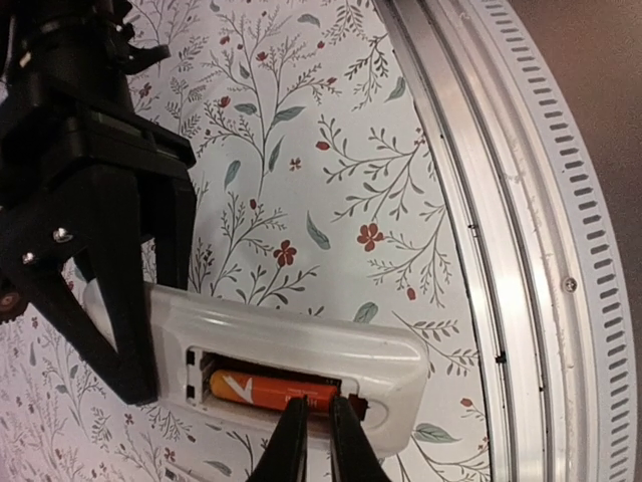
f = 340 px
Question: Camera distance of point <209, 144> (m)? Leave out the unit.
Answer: 0.286

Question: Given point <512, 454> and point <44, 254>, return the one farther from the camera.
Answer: point <512, 454>

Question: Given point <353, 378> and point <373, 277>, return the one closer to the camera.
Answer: point <353, 378>

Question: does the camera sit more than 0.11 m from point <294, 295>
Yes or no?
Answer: yes

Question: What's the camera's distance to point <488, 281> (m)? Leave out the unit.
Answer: 0.213

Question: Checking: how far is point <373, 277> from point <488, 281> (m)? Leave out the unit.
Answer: 0.080

